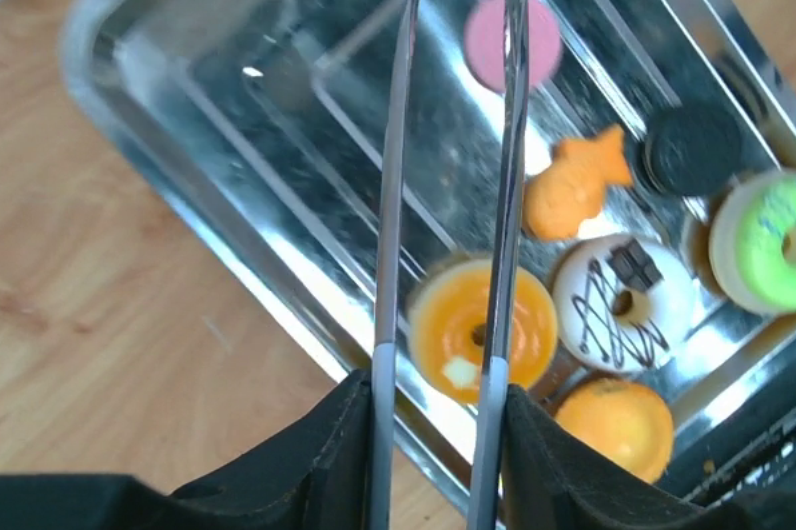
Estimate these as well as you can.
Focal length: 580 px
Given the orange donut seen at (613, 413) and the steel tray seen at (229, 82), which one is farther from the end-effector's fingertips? the steel tray
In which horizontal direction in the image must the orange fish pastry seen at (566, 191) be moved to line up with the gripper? left
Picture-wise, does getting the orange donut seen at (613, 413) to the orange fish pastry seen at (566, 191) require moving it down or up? up
